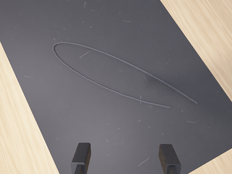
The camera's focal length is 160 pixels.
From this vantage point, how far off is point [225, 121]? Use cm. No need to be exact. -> 37cm.
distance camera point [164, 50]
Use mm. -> 403mm.
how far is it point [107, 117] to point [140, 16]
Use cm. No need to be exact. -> 27cm.
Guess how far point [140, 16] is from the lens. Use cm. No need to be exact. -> 42cm.
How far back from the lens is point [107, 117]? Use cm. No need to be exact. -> 39cm.
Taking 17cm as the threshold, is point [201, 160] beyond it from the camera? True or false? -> True.
